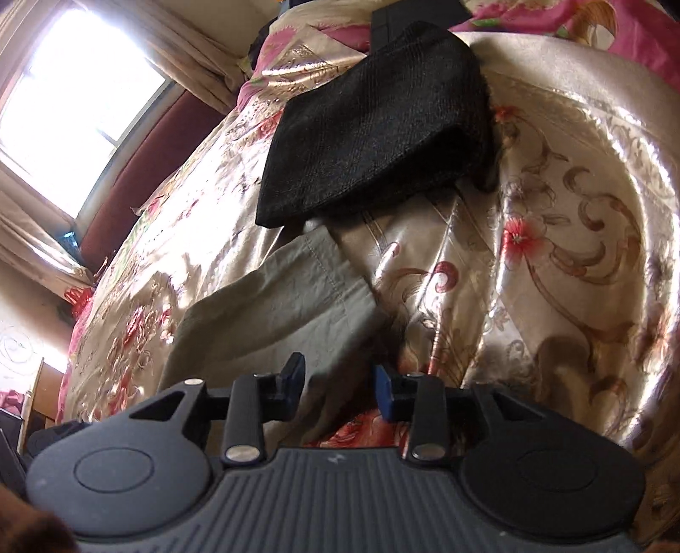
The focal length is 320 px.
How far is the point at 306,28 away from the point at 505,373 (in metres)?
0.779

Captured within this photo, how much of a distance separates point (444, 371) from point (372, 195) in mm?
134

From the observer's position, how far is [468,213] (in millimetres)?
149

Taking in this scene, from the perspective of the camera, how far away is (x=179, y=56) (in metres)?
1.480

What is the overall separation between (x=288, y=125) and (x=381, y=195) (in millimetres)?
165

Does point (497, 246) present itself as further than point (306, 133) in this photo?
No

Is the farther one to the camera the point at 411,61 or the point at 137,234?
the point at 137,234

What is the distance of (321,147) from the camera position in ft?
0.859

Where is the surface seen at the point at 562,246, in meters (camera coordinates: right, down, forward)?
(0.085, -0.015, 0.096)

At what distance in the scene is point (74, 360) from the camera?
0.947 metres

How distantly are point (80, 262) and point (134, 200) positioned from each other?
73.7 centimetres

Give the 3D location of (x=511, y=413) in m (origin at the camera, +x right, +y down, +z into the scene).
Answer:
(0.046, 0.033, 0.069)

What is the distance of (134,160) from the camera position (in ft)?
5.843

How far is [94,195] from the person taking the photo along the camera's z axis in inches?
73.14

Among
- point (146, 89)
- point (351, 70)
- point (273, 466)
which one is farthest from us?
point (146, 89)

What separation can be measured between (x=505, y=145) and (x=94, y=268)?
2.703 m

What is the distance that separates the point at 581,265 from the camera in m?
0.089

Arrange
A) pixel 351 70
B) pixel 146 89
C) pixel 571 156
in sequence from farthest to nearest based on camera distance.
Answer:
1. pixel 146 89
2. pixel 351 70
3. pixel 571 156

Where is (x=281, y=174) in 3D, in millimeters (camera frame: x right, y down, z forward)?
(-49, -103, 276)

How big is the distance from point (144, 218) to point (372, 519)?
1331mm

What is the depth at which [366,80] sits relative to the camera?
0.838 ft

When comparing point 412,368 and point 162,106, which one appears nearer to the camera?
point 412,368

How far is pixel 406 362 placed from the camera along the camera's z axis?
0.135m
